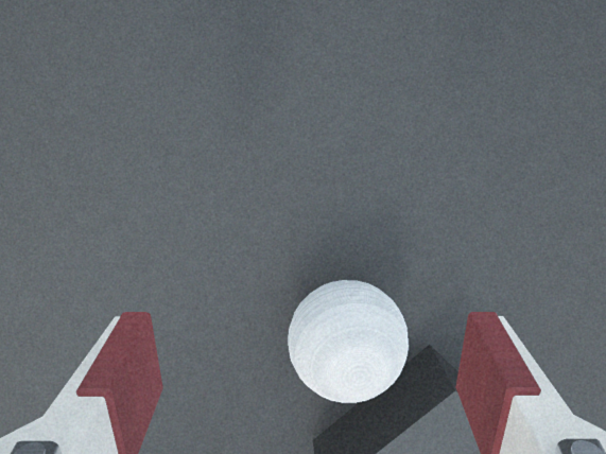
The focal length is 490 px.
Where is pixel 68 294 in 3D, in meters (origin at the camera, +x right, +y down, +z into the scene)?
(-0.089, 0.026, 0.187)

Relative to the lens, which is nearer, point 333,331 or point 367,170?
point 333,331

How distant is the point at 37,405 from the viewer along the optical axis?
8.01 inches

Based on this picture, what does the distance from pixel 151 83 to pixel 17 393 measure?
0.137 metres

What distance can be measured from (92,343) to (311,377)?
0.300 feet

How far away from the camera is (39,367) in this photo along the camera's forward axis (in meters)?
0.197

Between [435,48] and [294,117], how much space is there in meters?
0.054

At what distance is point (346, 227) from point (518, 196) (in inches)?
2.69

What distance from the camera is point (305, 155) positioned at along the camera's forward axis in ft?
0.577

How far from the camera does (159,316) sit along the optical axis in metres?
0.194

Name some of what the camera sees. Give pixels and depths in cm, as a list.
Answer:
- ball [348,341]: 15.8 cm
- block [399,432]: 18.7 cm

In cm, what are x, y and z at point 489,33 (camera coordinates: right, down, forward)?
(6.4, -6.6, 16.6)

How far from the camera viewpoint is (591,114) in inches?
7.06

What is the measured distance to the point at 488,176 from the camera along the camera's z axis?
185 millimetres

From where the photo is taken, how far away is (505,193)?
188 millimetres

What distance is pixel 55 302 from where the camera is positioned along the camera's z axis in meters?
0.188
